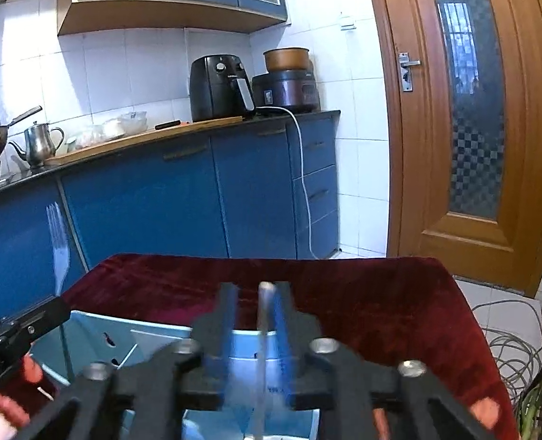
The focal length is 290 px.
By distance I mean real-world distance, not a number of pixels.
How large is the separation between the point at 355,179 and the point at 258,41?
0.967 m

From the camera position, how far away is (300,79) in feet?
3.992

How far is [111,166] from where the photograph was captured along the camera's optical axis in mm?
633

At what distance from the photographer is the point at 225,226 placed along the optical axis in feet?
3.155

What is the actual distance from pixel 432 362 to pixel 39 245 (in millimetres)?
753

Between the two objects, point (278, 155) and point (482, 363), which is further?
point (278, 155)

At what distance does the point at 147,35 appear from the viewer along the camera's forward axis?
1.048 metres

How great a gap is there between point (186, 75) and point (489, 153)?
142.7 cm

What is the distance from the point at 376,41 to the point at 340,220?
0.953 metres

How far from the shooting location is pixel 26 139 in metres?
0.729

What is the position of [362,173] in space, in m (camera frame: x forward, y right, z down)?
(1.399, 0.461, -0.228)

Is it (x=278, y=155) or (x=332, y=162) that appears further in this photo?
(x=332, y=162)

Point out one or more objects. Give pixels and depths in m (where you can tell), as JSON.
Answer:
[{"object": "holder stand blue cabinets", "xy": [155, 210], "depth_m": 0.753}, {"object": "white chopstick", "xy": [261, 354]}, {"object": "wooden door", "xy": [460, 77], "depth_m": 0.916}]

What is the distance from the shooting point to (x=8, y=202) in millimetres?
444

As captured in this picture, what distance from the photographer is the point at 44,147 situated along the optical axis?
770 millimetres

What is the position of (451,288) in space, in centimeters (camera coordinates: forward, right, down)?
(31.8, 23.5, 8.8)

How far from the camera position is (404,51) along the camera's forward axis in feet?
3.353
